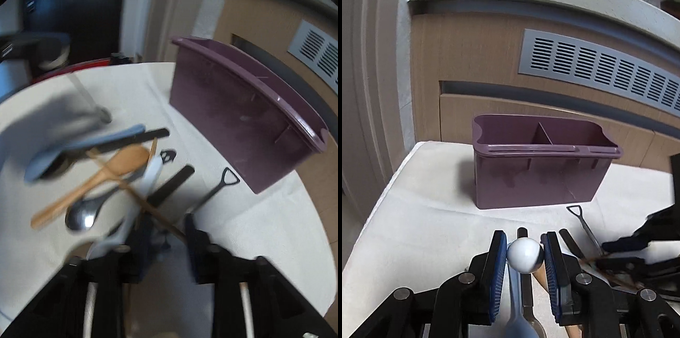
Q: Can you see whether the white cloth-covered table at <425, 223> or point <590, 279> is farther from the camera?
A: The white cloth-covered table at <425, 223>.
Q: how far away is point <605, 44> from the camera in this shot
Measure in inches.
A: About 11.5 inches.
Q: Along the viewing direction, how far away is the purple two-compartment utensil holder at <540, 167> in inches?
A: About 10.0 inches.
